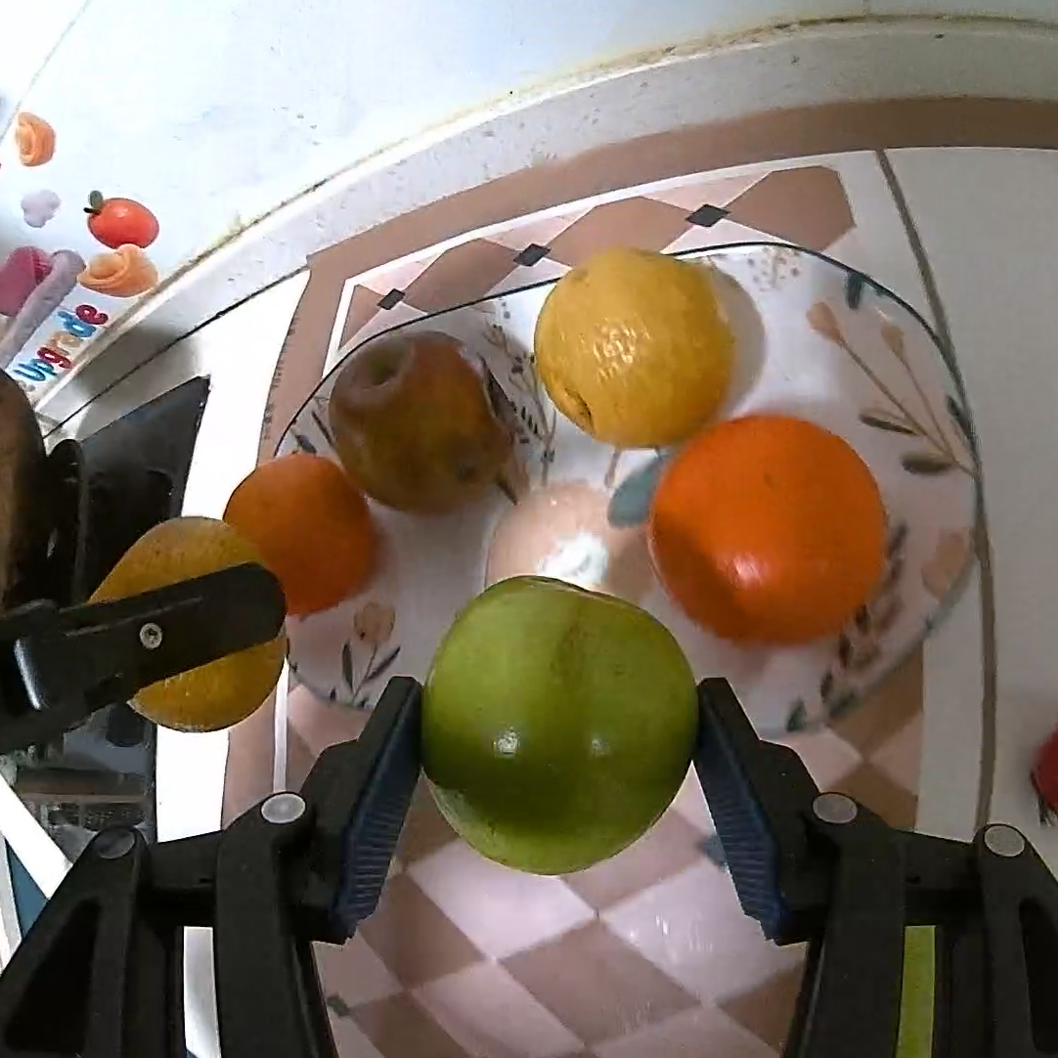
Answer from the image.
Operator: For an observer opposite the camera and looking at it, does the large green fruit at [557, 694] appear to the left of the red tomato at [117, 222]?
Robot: yes
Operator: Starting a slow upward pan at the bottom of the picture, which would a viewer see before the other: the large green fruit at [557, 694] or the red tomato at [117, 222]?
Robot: the large green fruit
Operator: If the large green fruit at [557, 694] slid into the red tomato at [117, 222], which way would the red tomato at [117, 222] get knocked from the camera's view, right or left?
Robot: left
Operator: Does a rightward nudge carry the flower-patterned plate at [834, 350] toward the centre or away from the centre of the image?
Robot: away from the centre
